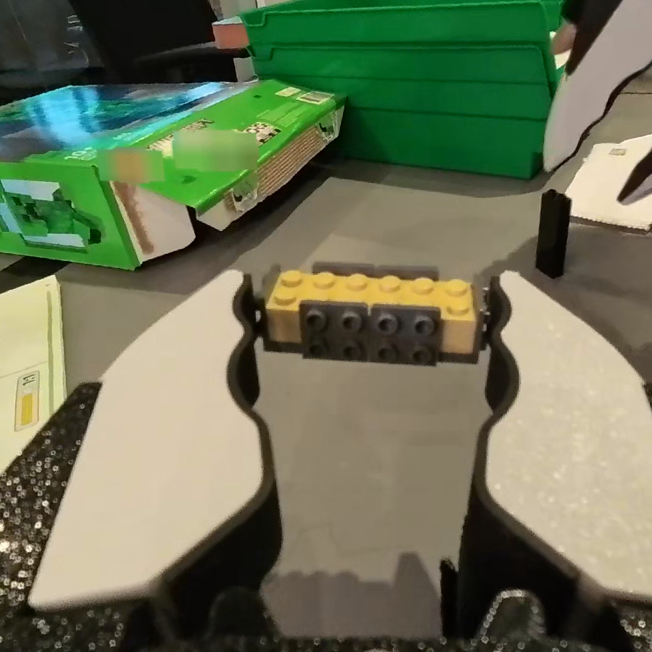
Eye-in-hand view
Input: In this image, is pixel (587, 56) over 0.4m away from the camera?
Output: nope
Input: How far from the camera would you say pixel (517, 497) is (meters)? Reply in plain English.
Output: From the lens, pixel (517, 497) is about 0.071m away.
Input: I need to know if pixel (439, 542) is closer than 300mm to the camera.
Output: yep
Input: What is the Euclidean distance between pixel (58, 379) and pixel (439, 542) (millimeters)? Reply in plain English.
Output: The vector from pixel (58, 379) to pixel (439, 542) has a length of 212mm.
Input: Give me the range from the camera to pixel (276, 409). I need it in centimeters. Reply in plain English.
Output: In this image, the depth of pixel (276, 409) is roughly 25.4cm.
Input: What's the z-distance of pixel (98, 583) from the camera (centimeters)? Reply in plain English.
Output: Pixel (98, 583) appears at a camera distance of 6.5cm.
